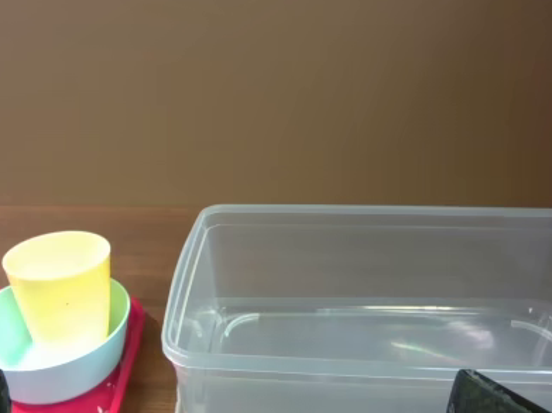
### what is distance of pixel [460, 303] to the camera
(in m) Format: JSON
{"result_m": 0.43}

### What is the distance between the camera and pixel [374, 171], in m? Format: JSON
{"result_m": 0.61}

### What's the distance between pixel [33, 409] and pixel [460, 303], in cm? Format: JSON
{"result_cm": 36}

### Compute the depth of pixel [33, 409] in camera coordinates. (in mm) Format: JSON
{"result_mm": 296}

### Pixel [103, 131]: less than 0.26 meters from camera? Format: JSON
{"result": false}

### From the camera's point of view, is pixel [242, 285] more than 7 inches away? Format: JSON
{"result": true}

